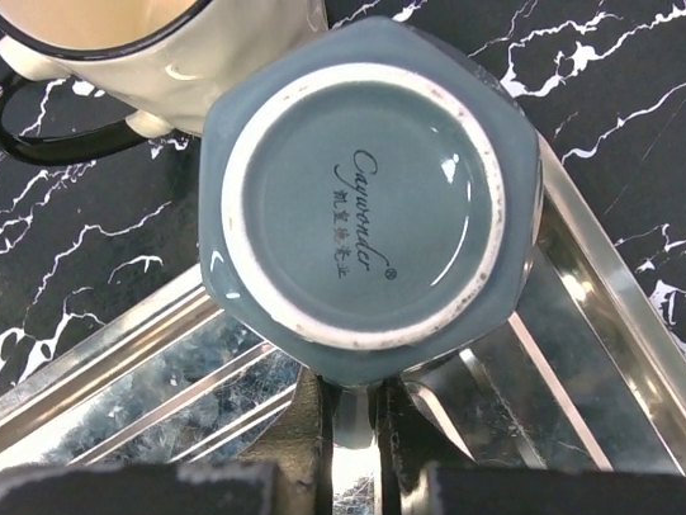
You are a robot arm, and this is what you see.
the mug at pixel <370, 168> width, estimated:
6.2 centimeters.
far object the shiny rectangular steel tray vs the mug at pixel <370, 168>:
The shiny rectangular steel tray.
